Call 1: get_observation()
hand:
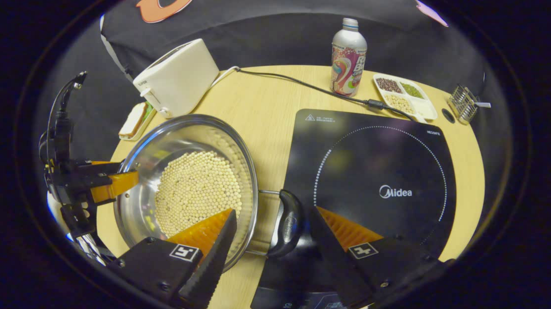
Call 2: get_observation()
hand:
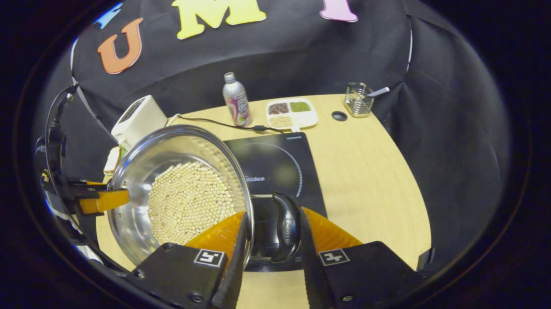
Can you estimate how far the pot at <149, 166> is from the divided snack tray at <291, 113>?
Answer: 445 mm
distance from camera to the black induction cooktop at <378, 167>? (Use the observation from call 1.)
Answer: 173 mm
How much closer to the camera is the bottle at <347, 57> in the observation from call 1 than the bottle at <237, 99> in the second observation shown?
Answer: 202 mm
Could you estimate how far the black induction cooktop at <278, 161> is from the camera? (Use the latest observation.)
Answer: 360 mm
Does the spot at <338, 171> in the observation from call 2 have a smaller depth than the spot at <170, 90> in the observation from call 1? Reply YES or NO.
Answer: NO
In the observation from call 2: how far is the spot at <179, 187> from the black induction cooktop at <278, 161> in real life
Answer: 218 mm
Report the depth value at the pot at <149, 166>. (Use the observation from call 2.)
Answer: 209 mm
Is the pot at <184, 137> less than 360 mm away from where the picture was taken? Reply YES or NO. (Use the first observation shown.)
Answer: YES
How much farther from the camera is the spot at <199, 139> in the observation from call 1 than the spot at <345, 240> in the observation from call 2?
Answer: 147 mm
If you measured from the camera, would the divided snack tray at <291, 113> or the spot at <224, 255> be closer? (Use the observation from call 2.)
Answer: The spot at <224, 255>
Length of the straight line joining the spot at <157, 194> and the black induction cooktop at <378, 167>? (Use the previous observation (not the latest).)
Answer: 345 mm
